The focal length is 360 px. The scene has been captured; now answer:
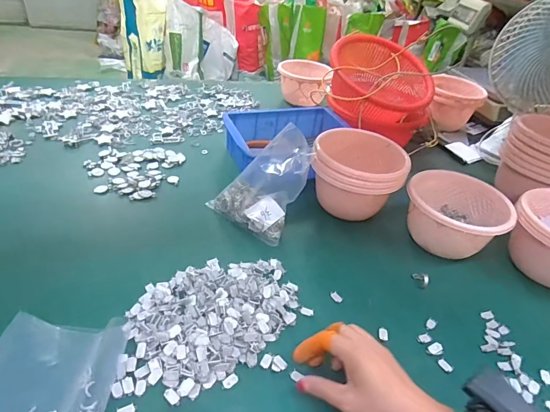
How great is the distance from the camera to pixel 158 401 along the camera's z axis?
34.8cm

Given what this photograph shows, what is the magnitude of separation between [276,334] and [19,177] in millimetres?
506

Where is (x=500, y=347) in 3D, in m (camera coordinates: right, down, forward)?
(0.275, 0.173, 0.449)

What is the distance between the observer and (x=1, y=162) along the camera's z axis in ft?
2.036

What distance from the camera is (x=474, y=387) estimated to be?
304mm

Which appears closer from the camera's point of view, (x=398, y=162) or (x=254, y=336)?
(x=254, y=336)

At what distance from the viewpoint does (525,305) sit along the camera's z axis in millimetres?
505

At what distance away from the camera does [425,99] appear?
0.767 metres

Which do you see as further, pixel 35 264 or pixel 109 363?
pixel 35 264

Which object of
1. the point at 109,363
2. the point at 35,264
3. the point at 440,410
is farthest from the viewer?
the point at 35,264

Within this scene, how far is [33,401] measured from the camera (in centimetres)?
33.3

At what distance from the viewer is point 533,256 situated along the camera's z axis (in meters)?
0.538

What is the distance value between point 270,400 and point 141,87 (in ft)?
2.753

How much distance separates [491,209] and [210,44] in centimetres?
253.0

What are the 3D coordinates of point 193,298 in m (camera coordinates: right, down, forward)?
(-0.099, 0.113, 0.438)

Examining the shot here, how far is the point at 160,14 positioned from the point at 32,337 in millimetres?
2409

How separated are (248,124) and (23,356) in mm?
544

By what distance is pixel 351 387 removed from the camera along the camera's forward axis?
33.2cm

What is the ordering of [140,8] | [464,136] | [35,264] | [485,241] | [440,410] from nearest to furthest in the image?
[440,410]
[35,264]
[485,241]
[464,136]
[140,8]

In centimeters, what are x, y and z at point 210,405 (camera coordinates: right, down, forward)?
(-6.4, 19.7, 35.6)

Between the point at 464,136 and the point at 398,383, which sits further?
the point at 464,136

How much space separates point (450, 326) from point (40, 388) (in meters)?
0.464

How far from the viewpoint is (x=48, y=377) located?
350 millimetres
